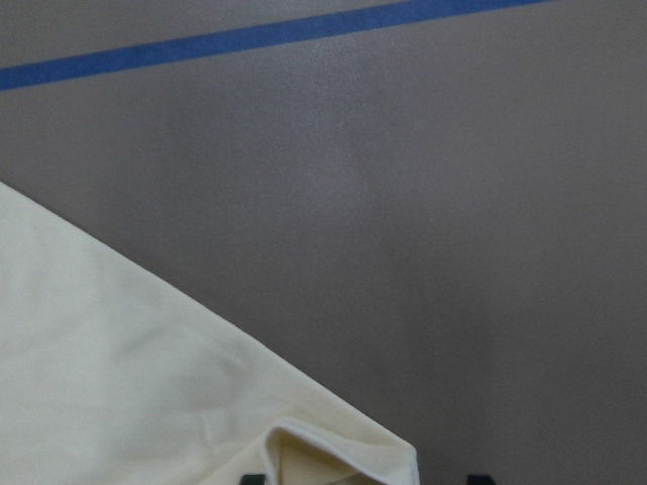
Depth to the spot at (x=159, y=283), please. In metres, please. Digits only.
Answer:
0.183
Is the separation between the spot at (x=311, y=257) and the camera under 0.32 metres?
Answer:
yes
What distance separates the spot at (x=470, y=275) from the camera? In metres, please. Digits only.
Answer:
0.181
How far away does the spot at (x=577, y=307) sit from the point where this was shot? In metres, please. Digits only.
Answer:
0.179
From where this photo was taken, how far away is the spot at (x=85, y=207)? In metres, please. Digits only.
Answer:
0.189
